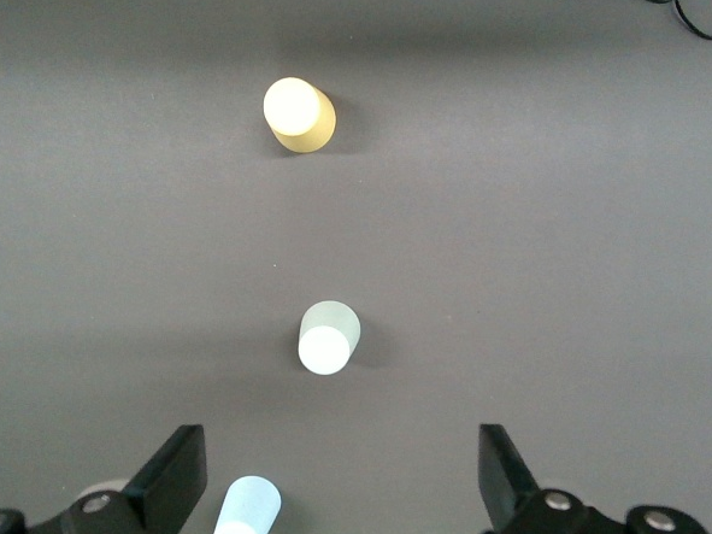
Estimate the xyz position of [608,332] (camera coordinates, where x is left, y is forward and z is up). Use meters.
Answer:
(-0.322, 0.582, -0.083)

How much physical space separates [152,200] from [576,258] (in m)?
0.527

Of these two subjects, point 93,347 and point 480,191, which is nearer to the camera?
point 480,191

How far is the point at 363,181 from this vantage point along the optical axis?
564 millimetres

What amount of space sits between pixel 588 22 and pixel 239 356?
1.898 ft

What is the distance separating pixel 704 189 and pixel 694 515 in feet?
1.446

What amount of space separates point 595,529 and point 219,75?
574 mm

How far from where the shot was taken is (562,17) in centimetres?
52.8

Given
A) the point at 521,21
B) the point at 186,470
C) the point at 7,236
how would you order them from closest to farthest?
1. the point at 186,470
2. the point at 521,21
3. the point at 7,236

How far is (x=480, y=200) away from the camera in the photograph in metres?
0.563

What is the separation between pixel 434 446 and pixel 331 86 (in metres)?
0.475

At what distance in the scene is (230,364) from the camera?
607 millimetres

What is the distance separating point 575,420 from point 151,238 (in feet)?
1.951

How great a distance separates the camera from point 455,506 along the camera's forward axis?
62.9cm

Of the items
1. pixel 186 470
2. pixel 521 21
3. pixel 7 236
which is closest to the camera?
pixel 186 470

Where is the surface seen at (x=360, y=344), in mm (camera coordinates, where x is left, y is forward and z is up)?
(-6, 597, -99)

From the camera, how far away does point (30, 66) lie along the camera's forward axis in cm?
55.7

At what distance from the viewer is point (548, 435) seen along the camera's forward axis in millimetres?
608

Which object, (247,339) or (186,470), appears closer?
(186,470)

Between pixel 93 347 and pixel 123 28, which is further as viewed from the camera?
pixel 93 347

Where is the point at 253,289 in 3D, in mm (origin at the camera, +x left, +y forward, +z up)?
(129, 590, -29)

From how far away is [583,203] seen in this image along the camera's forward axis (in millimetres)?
559

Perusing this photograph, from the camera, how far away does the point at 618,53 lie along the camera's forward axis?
0.531 m
